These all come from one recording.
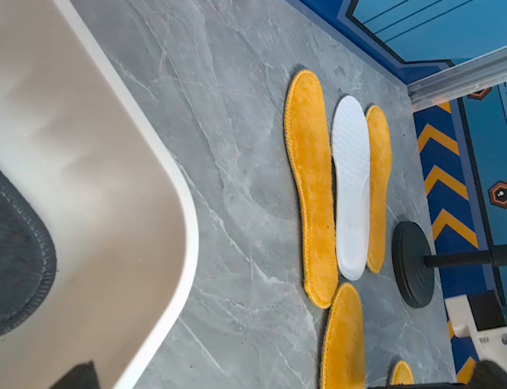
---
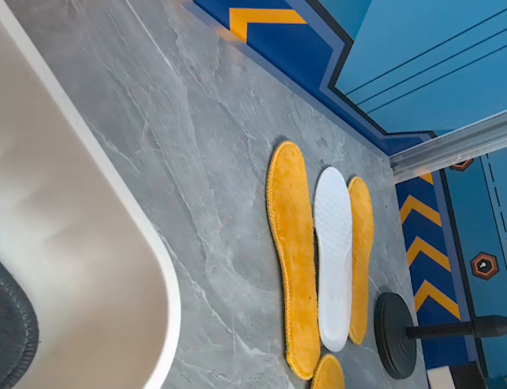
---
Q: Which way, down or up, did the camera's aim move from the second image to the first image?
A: down
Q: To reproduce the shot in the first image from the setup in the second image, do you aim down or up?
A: down
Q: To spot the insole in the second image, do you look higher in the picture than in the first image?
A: no
